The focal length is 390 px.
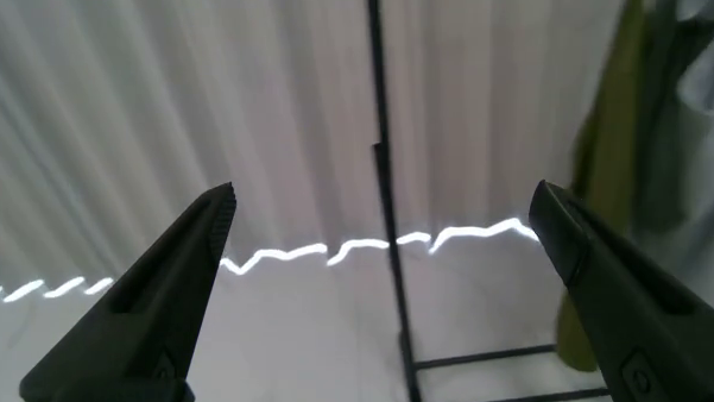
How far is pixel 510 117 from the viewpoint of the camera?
1.32 metres

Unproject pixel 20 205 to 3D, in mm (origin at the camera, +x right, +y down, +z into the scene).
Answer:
(-1220, 15, 1351)

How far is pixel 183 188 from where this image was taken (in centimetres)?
137.2

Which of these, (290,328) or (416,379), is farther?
(290,328)

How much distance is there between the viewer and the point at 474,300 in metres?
1.29

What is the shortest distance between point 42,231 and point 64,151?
38.1 centimetres

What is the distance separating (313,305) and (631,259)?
4.195 feet

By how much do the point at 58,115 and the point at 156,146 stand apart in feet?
1.00

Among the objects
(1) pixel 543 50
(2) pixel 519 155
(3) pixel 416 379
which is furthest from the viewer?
(2) pixel 519 155

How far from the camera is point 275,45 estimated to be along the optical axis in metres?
1.14

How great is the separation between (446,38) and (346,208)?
69.9cm

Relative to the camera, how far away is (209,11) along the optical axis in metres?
1.08

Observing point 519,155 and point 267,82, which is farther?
point 519,155

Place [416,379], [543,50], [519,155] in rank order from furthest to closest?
[519,155] > [543,50] > [416,379]

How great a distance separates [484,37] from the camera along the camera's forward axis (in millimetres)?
1180

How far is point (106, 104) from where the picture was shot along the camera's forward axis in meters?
1.19

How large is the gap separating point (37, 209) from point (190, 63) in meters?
0.83

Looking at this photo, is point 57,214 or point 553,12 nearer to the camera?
point 553,12

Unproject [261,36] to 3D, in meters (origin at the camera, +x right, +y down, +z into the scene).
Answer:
(-0.280, -0.485, 1.125)

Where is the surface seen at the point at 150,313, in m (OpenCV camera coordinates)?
(-0.072, 0.039, 0.131)

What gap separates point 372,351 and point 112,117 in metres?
1.11

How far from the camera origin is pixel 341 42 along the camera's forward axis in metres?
1.17

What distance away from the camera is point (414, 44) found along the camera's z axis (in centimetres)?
118.4
